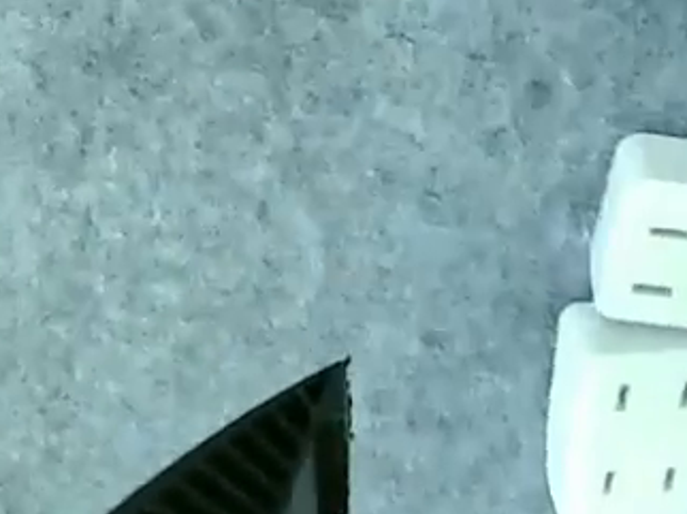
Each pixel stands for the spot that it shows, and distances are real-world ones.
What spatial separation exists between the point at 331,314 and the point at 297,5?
0.06m

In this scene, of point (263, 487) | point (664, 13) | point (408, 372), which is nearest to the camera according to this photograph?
point (263, 487)

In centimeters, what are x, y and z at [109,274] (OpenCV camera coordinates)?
(-4.3, 0.3, 18.2)

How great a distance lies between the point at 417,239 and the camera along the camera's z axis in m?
0.18

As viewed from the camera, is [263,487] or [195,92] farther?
[195,92]

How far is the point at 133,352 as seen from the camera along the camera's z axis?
191mm

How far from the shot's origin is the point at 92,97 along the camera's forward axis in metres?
0.17

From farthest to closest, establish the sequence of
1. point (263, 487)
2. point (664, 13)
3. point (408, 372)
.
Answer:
point (408, 372)
point (664, 13)
point (263, 487)

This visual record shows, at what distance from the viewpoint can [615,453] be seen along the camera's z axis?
17.8 centimetres

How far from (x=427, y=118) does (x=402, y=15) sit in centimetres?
1.8

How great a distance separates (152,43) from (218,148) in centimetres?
2.1

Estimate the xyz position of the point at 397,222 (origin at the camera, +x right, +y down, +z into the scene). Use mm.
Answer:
(10, -6, 177)

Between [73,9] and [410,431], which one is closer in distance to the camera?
[73,9]

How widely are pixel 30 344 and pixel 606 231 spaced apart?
11.1 cm

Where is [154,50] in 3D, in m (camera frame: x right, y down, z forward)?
(-0.031, -0.034, 0.162)

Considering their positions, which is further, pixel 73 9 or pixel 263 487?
pixel 73 9

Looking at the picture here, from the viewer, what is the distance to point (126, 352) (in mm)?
191

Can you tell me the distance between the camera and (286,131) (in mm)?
169

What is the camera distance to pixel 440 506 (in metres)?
0.21

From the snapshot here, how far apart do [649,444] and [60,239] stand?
4.53 inches

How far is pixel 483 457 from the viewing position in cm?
20.4

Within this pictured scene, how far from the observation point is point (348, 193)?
6.87 inches
